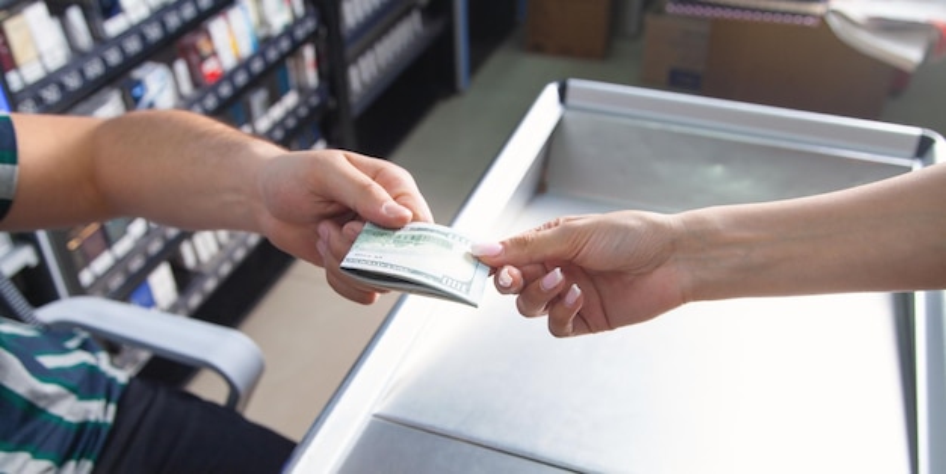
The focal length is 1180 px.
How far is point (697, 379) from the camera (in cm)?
96.6
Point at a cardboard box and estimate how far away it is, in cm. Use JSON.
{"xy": [765, 65], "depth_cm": 222.2}
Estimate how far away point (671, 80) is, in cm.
241.9
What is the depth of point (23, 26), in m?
1.219
